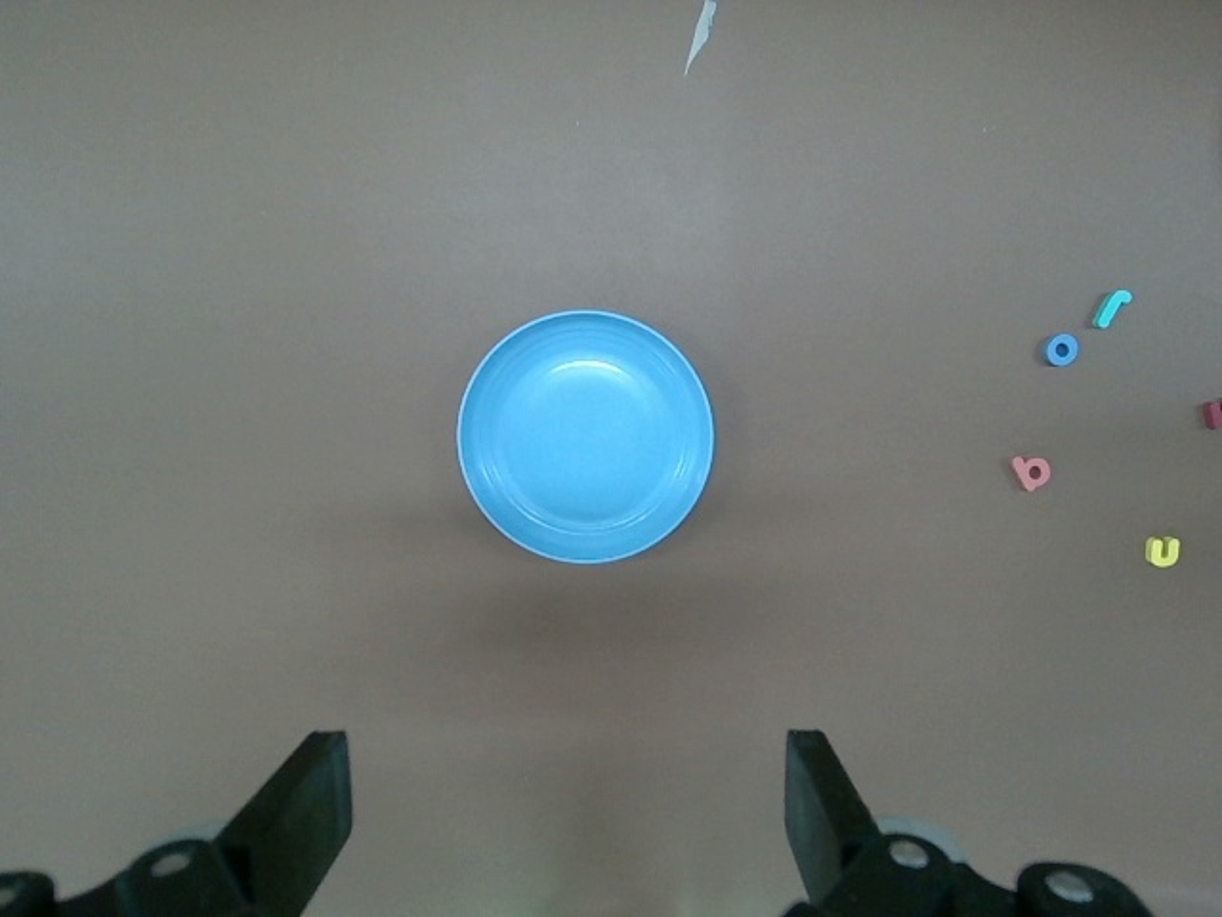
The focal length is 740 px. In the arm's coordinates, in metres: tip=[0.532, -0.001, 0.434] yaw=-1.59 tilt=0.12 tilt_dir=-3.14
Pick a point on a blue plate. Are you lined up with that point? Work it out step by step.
Blue plate: at (583, 415)
Spot straight below the gripper: (602, 433)
Gap right in the picture ≈ -0.014 m
Gap up in the picture ≈ 0.015 m
Picture right, in the arm's axes = (cos(yaw), sin(yaw)) = (cos(-1.59), sin(-1.59)) = (-0.019, -1.000)
Picture up, in the arm's axes = (-sin(yaw), cos(yaw)) = (1.000, -0.019)
Move = gap right · picture right + gap up · picture up = -0.014 · (-0.019, -1.000) + 0.015 · (1.000, -0.019) = (0.015, 0.014) m
Goal = tip + move = (0.532, -0.001) + (0.015, 0.014) = (0.547, 0.013) m
Distance to move = √(0.015² + 0.014²) = 0.021 m
Lined up (within 0.02 m)? 0.021 ≥ 0.02, so no
